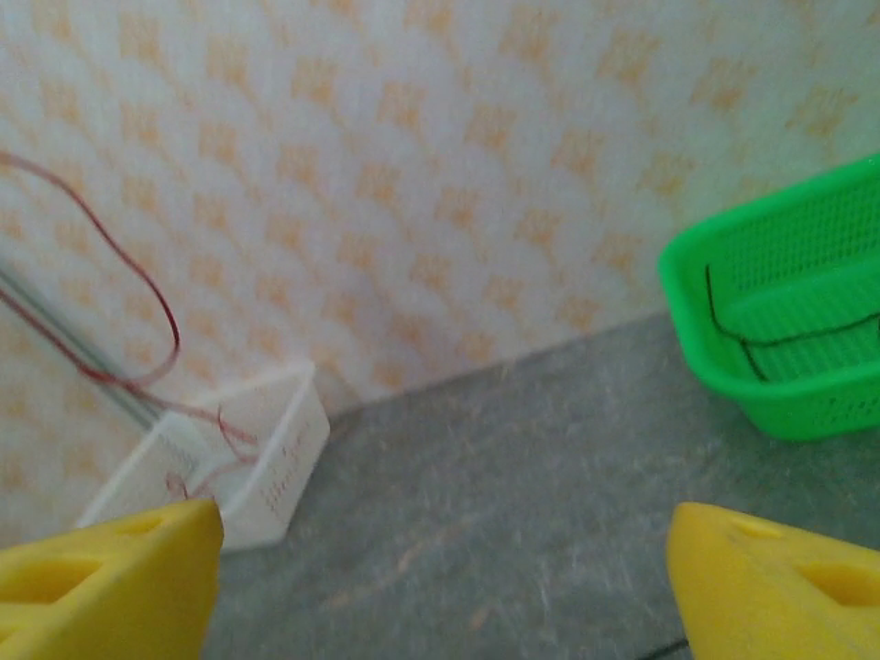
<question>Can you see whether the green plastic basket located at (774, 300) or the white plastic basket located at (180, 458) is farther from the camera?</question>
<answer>the white plastic basket</answer>
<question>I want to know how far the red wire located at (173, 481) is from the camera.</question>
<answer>roughly 85.5 cm</answer>
